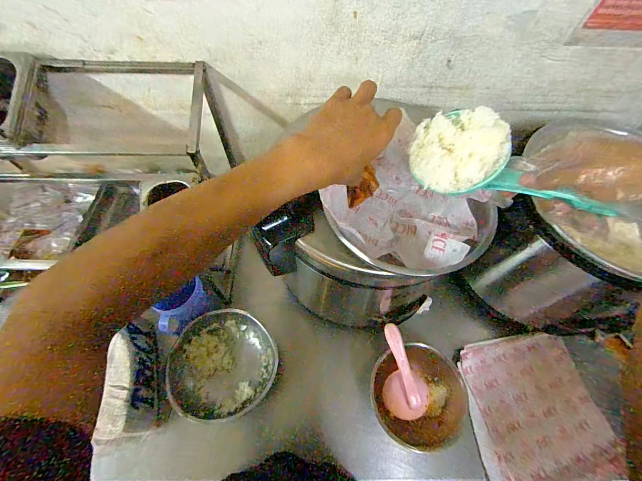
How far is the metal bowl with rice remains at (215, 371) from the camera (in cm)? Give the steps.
Opposite edges: (165, 364), (278, 364)
Actual size ≈ 24.1 cm
Size in the image = 278 − 165 = 113 px
Focal length ≈ 310 px
Depth = focal length × actual size ÷ size in the image = 310 × 24.1 ÷ 113 = 66.1 cm
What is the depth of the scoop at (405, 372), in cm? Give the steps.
Opposite edges: (399, 329), (396, 416)
Actual size ≈ 17.9 cm
Size in the image = √((399 − 396)² + (416 − 329)²) = 87 px
Depth = focal length × actual size ÷ size in the image = 310 × 17.9 ÷ 87 = 63.8 cm
